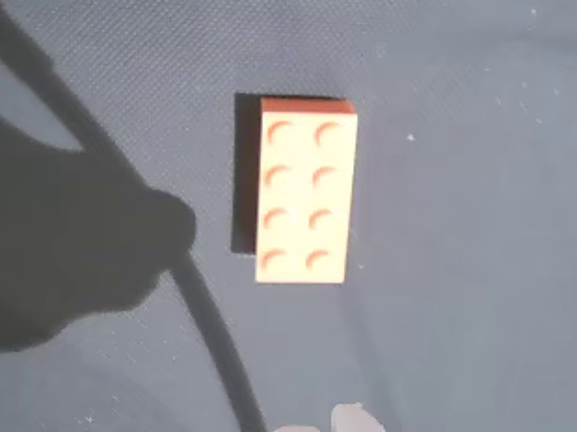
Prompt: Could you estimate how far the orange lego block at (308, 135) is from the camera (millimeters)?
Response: 107 mm

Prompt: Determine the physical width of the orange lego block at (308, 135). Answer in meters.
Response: 0.016 m

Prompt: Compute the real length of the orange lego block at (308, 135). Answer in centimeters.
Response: 3.2 cm

